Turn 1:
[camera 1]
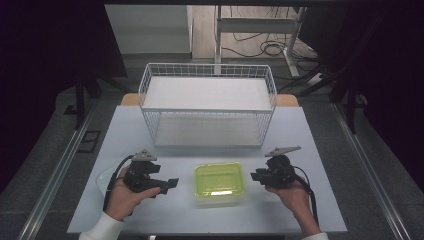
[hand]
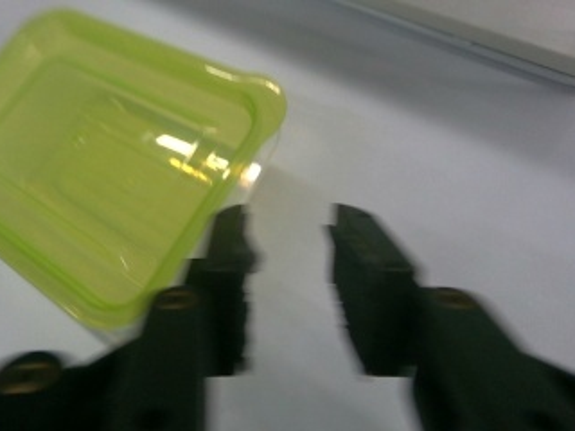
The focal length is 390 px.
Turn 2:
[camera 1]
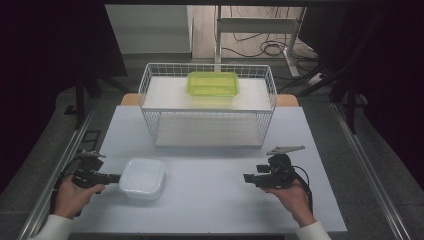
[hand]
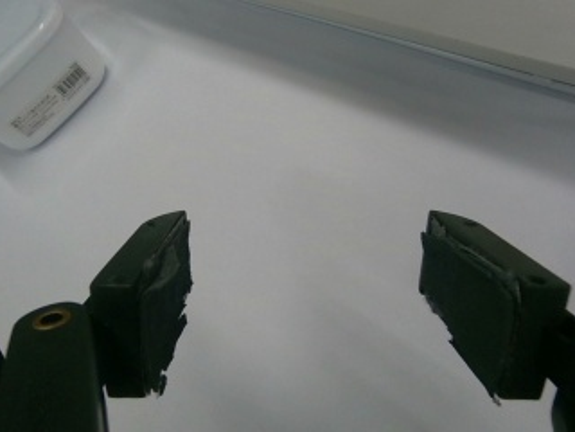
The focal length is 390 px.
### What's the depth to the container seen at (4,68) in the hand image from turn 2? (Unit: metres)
0.261

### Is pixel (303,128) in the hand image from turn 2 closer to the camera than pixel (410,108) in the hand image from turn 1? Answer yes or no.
no

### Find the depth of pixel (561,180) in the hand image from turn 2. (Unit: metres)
0.179

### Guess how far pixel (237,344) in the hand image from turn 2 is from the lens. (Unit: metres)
0.193

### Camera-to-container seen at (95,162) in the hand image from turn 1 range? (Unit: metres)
0.211

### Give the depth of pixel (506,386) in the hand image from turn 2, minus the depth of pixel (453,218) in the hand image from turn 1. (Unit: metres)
-0.099

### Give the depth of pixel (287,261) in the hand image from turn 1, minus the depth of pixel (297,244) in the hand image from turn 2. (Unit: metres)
-0.028

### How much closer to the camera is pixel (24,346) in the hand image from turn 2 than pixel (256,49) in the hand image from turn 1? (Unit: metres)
0.164

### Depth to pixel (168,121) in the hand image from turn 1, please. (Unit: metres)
0.214

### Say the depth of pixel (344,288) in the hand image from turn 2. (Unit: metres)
0.189

